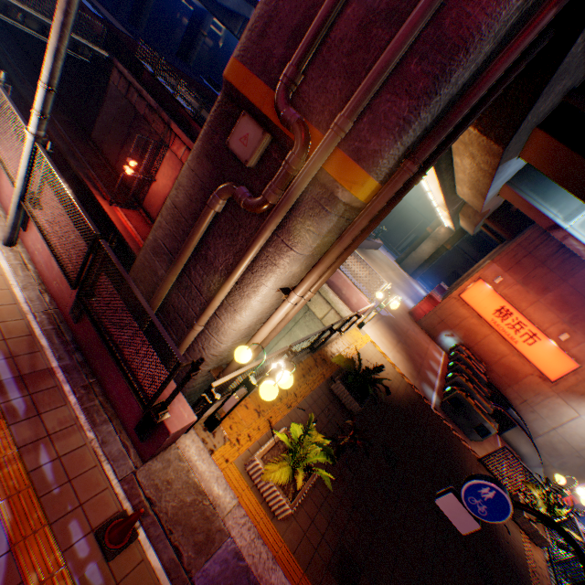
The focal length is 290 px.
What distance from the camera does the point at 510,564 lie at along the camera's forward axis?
7.97m

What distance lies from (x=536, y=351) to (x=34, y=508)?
70.7 feet

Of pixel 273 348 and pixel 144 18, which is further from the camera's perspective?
pixel 144 18

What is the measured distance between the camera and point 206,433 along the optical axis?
527cm

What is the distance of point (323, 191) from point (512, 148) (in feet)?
16.1

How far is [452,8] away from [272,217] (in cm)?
303

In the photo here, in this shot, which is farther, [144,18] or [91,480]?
[144,18]

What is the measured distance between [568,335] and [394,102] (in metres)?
18.9

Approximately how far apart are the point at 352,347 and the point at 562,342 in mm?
13612

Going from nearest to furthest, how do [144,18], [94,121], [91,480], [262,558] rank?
[91,480], [262,558], [94,121], [144,18]

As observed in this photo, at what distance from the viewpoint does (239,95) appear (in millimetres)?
4680

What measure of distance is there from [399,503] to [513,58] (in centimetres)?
858

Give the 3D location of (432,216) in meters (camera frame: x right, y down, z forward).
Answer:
(19.50, -10.61, 40.66)

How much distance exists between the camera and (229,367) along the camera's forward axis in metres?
6.04

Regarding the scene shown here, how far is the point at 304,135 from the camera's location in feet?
12.9

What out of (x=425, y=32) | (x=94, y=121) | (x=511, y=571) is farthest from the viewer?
(x=94, y=121)

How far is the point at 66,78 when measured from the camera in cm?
2381

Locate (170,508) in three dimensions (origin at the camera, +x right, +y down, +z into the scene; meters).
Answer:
(-1.76, 3.13, 4.23)

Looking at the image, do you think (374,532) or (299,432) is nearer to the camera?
(299,432)

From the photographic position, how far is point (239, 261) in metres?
4.64

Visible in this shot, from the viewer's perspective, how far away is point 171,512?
421cm

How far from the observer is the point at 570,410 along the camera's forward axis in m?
16.3

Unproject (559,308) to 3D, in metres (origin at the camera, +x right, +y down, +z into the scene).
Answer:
(14.75, 0.88, 16.14)
